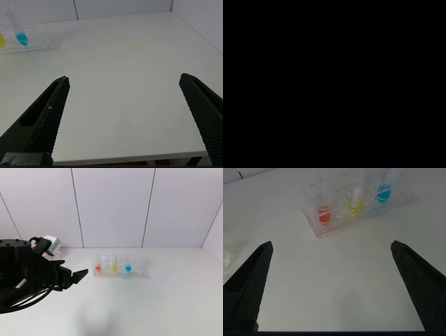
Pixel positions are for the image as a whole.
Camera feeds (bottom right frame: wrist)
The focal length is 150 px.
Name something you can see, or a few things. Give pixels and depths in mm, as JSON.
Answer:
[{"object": "rack", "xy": [396, 198], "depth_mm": 387}]

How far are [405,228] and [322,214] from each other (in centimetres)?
19.5

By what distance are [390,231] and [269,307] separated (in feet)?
0.961

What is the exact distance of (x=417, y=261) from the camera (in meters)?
0.098

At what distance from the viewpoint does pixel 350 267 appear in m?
0.301

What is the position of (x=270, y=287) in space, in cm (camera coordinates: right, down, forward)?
(-11.9, 6.6, 26.9)

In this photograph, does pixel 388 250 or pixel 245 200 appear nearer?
pixel 388 250

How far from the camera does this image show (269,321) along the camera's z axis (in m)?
0.245

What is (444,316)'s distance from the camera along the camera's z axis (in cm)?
7.2

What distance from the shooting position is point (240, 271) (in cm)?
8.1

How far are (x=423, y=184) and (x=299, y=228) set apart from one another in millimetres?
354

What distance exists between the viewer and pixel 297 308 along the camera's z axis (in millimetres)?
259

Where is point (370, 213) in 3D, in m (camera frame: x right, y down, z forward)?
(0.085, -0.091, 0.364)

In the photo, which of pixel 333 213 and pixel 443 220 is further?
pixel 443 220

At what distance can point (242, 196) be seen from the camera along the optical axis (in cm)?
35.5

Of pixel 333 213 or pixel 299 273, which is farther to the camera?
pixel 333 213

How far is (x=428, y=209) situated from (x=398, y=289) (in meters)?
0.224

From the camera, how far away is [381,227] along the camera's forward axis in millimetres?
349
